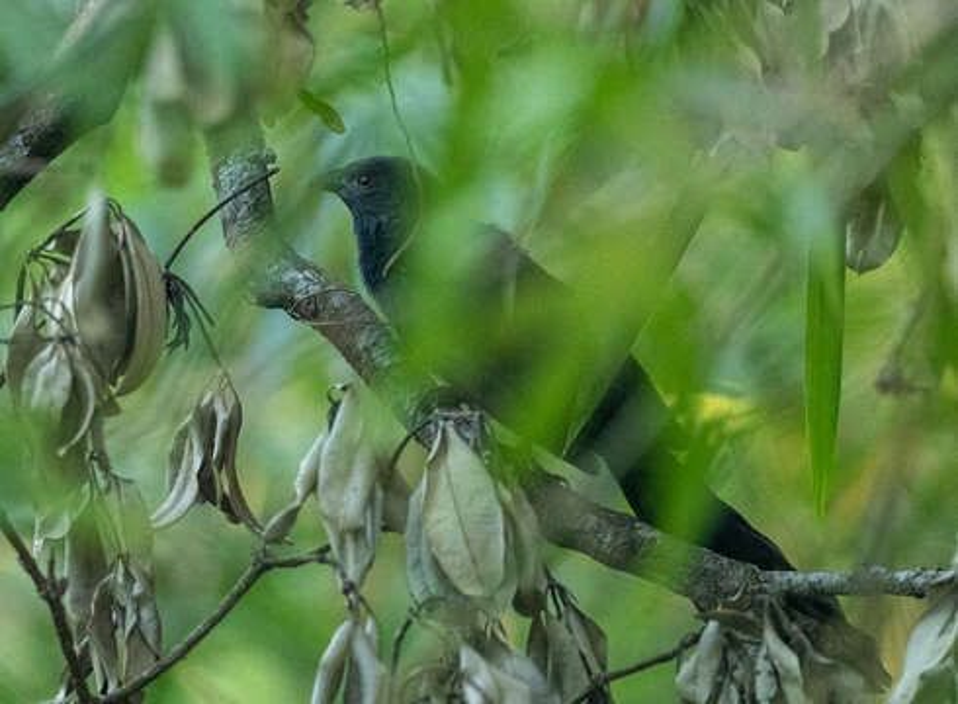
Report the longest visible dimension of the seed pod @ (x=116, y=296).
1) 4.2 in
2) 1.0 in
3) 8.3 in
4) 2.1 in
1)
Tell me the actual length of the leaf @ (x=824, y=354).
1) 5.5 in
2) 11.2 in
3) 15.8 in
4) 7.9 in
1)
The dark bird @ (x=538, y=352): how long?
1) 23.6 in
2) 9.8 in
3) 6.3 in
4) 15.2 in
4)
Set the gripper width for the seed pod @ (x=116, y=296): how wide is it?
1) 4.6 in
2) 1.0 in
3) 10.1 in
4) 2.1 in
4)
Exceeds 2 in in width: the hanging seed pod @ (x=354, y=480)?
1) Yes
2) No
2)
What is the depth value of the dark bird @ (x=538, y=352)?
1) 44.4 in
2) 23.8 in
1)
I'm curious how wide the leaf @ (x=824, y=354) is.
0.7 in
